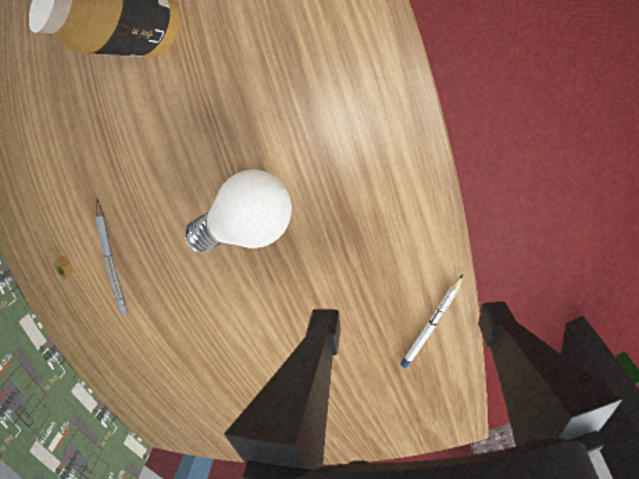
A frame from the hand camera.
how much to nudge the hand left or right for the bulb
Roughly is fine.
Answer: About 0.09m to the left, I think.
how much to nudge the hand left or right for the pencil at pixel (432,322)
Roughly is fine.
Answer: About 0.04m to the right, I think.
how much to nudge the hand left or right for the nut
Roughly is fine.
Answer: About 0.39m to the left, I think.
